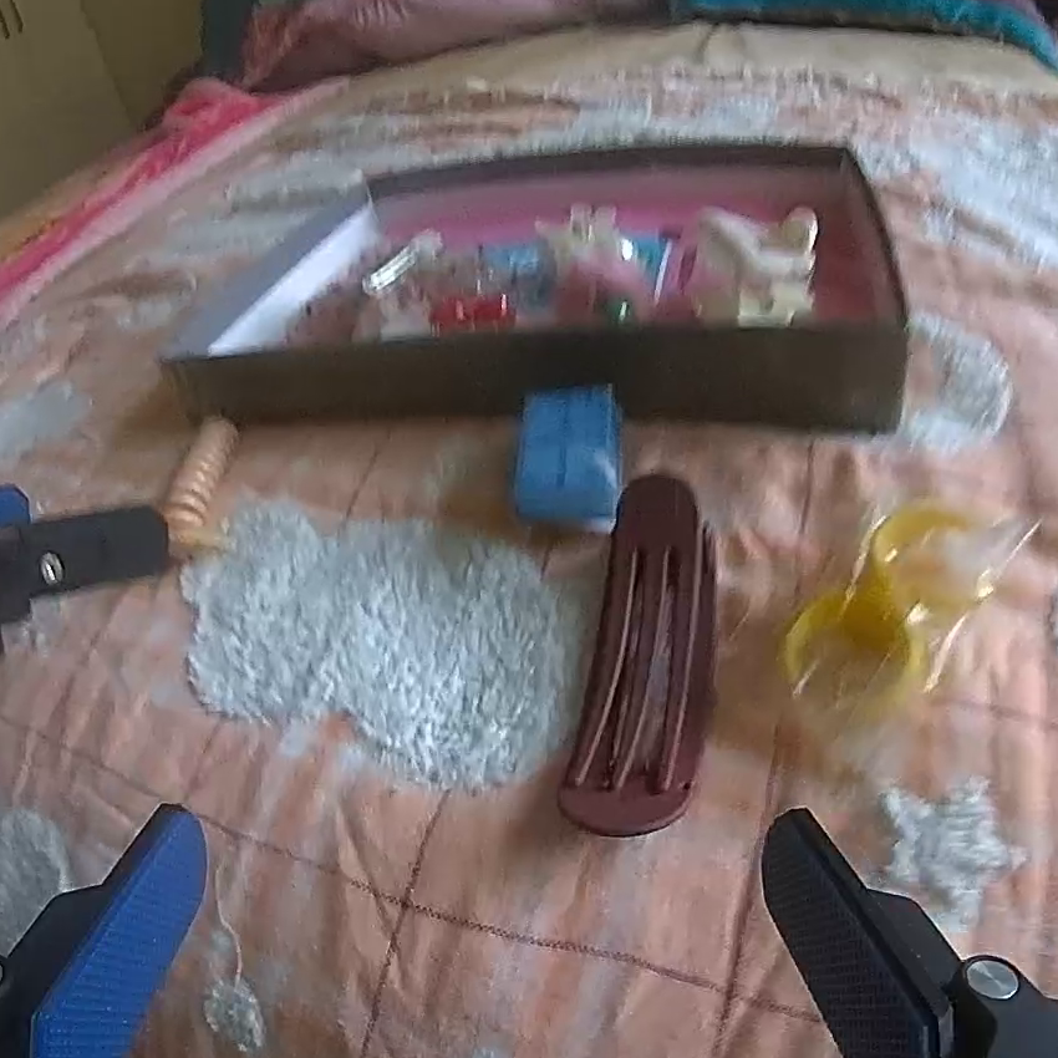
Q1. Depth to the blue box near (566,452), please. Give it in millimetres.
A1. Depth: 224 mm.

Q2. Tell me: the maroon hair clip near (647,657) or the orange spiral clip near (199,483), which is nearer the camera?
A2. I'd say the maroon hair clip.

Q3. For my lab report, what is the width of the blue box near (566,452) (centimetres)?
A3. Around 3.2 cm, I'd say.

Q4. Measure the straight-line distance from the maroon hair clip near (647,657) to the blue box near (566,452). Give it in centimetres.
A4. Approximately 6.9 cm.

